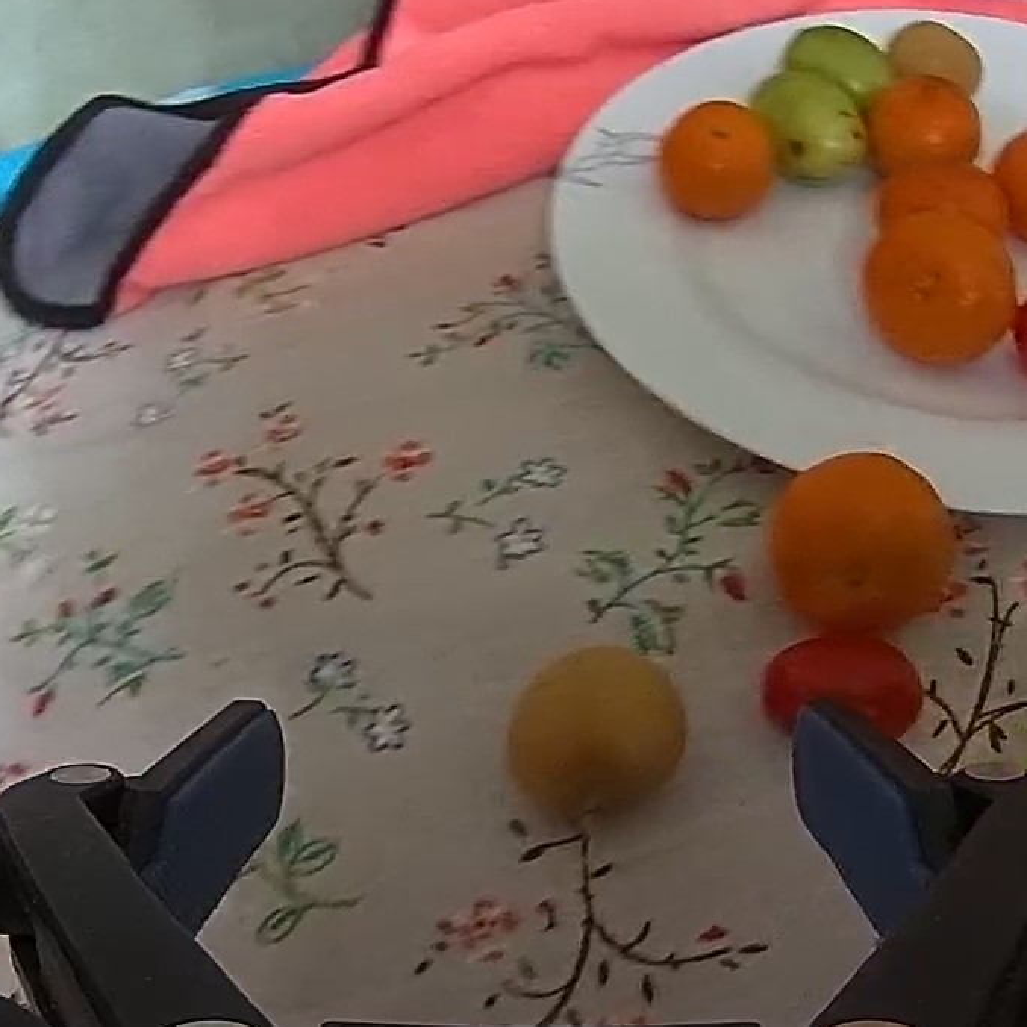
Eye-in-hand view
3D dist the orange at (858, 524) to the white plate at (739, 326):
7.9 cm.
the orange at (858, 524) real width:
3.3 cm.
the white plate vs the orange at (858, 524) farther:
The white plate.
